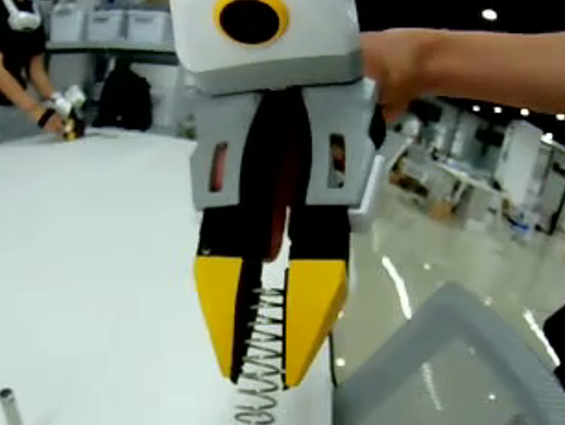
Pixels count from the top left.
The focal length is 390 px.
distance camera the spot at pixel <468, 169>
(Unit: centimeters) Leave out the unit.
565.5

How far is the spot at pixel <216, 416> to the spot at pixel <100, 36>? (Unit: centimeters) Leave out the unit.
268.8

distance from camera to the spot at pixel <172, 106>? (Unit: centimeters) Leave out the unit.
240.6

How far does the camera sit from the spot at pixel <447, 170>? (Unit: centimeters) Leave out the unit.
540.6

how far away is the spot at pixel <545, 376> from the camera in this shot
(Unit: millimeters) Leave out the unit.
201

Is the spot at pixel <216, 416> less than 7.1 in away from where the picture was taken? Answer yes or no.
No.

